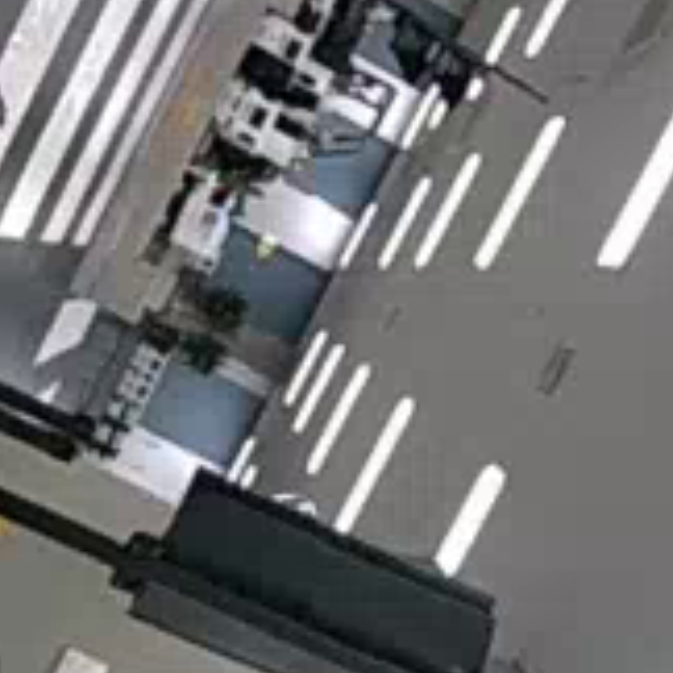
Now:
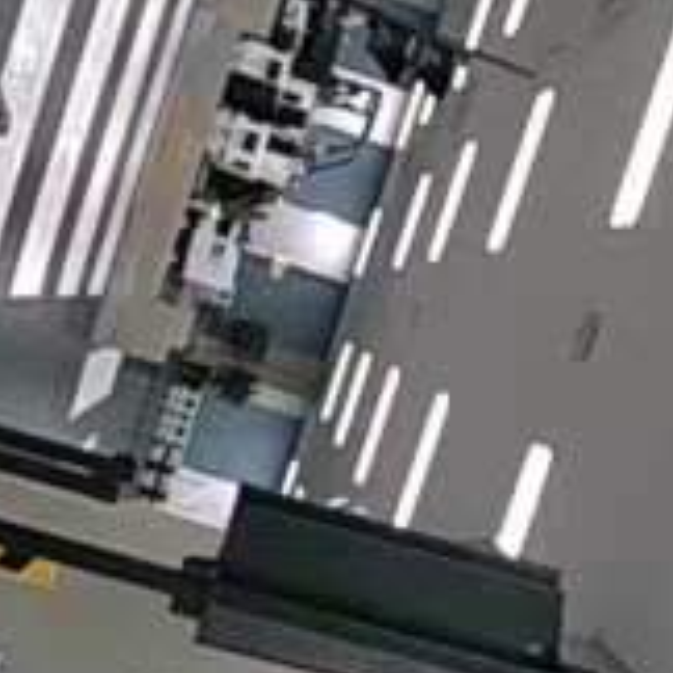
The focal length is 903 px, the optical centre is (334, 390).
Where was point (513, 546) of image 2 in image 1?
[452, 564]
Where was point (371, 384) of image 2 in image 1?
[339, 377]
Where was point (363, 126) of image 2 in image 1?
[373, 120]
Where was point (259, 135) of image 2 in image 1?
[268, 111]
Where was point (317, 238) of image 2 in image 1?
[309, 224]
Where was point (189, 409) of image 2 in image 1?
[154, 370]
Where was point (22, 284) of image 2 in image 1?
[9, 225]
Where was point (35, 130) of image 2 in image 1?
[46, 74]
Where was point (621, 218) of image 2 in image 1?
[609, 258]
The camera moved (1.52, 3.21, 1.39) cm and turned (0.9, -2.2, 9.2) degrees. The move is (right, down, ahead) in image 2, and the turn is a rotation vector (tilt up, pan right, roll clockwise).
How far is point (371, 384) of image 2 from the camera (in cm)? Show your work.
Match in image 1: (339, 377)
Lens distortion: small
Without the rotation = (339, 377) rotated by (-0.9, 2.2, -9.2) degrees = (373, 388)
Shift in y = 388 - 384 = 4 px, too small to triangulate
Depth ~ 949.9 cm
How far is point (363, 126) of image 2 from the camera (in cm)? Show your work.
Match in image 1: (373, 120)
Lens distortion: small
Without the rotation = (373, 120) rotated by (-0.9, 2.2, -9.2) degrees = (365, 129)
Shift in y = 129 - 126 = 3 px, too small to triangulate
Depth ~ 1123.4 cm
